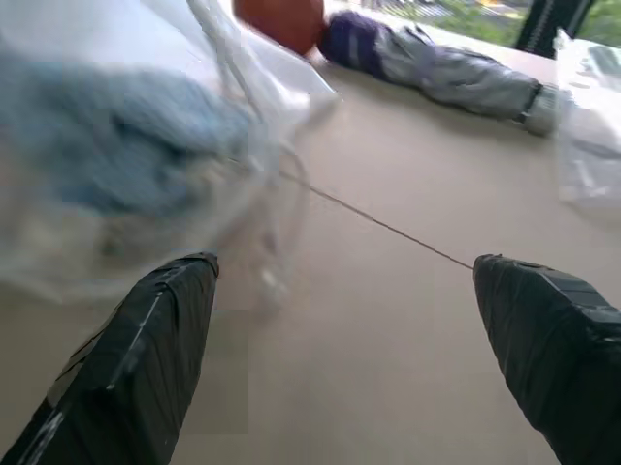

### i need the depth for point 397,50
34.8 cm.

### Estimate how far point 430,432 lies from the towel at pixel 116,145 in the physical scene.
16.8 cm.

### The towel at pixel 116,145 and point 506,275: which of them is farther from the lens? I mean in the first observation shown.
The towel at pixel 116,145.

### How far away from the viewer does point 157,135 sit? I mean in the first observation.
17.2 cm.

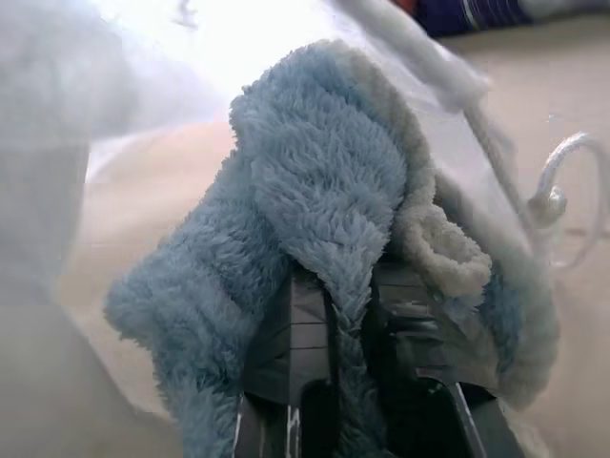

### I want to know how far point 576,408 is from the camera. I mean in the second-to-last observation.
6.2 cm.

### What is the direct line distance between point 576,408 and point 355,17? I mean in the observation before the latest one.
37.8 cm.

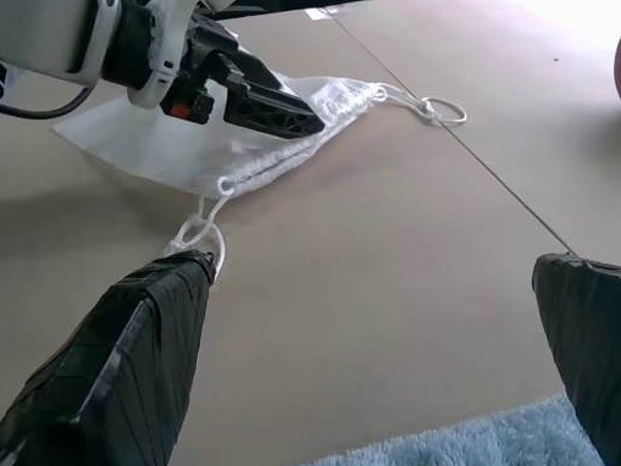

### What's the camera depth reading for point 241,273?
25.3 cm.

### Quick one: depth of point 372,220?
27.8 cm.

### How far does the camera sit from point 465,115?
36.4 cm.

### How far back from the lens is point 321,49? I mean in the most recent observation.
53.0 cm.

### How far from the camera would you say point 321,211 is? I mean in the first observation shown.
22.6 cm.

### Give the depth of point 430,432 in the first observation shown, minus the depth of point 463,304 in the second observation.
3.9 cm.

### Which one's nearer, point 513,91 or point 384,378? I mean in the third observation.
Point 384,378.

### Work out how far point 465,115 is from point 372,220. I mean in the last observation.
14.5 cm.

